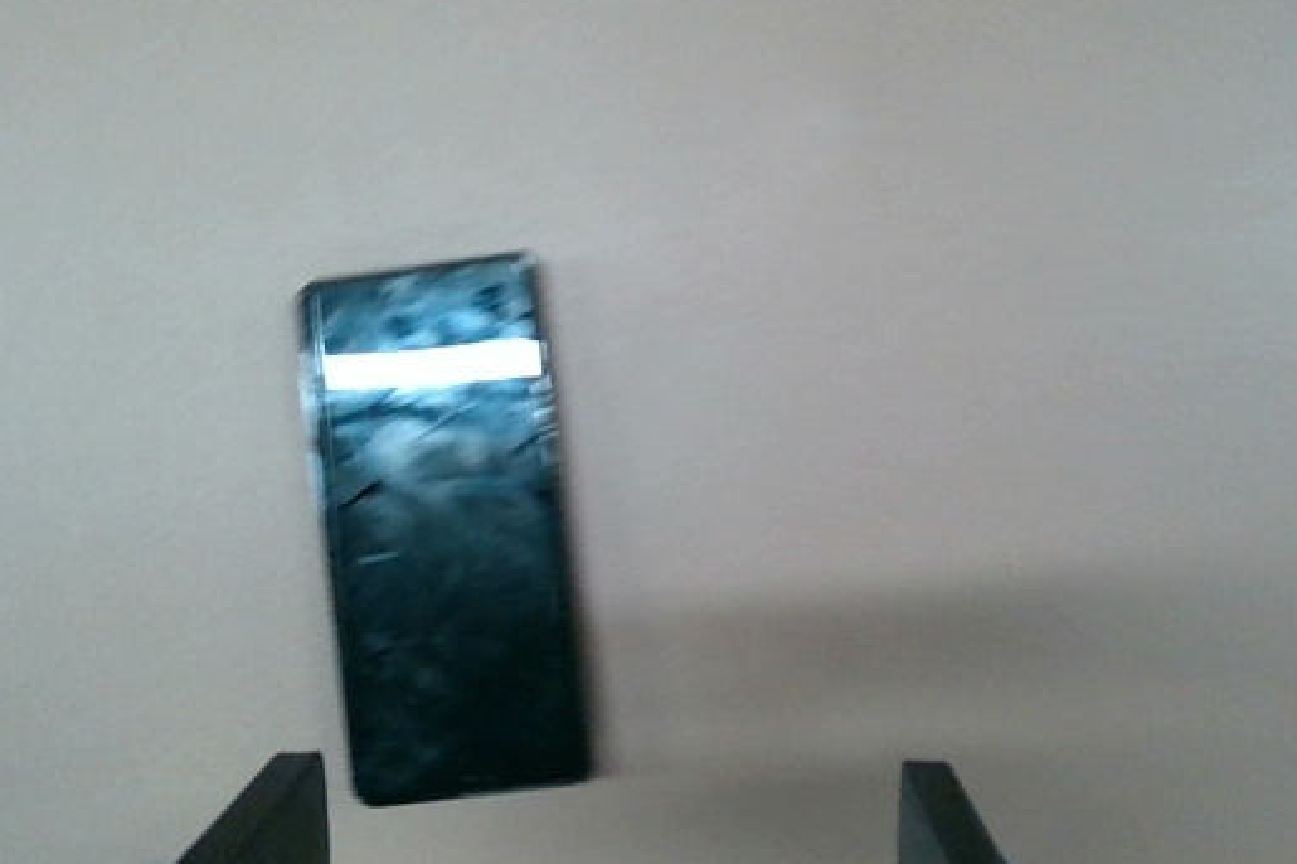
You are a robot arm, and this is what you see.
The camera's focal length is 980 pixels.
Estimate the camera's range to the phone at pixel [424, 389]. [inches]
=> 11.2 in
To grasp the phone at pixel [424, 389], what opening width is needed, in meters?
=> 0.068 m
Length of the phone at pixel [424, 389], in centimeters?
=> 15.3 cm
